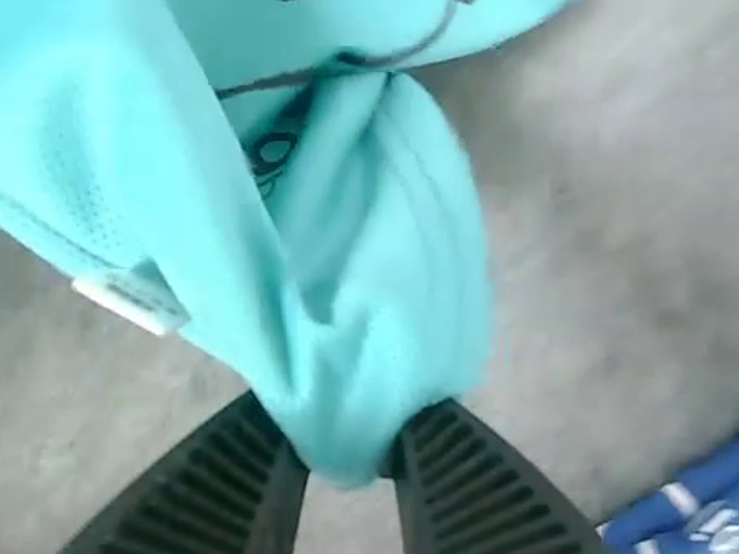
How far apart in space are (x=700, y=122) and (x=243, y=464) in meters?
0.24

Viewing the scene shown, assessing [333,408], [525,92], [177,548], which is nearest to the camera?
[177,548]

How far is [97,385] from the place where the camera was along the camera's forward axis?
10.68 inches

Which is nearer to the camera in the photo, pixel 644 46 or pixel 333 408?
pixel 333 408

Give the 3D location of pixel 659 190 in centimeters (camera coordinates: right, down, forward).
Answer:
(11.1, -3.3, 27.8)

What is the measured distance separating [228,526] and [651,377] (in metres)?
0.24

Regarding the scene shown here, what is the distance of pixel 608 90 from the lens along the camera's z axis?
0.27 m

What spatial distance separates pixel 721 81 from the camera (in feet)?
0.89

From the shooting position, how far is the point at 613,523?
0.29 m

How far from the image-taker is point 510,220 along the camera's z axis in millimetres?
274

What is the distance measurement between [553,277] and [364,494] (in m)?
0.11

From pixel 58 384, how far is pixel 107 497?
1.81 inches

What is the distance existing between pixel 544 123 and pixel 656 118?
0.04 meters

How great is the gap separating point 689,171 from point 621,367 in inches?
3.19

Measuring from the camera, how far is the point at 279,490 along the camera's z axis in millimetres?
103

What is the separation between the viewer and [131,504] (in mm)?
92

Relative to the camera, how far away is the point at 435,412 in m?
0.12

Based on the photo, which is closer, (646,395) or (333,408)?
(333,408)

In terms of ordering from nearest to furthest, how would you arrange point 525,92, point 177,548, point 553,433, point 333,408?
point 177,548 < point 333,408 < point 525,92 < point 553,433

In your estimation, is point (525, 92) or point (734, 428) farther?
point (734, 428)

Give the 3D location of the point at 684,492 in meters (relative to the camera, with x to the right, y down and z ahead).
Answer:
(0.125, 0.086, 0.291)

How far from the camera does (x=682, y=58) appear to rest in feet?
0.88

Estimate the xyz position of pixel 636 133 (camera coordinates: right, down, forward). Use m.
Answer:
(0.101, -0.054, 0.272)
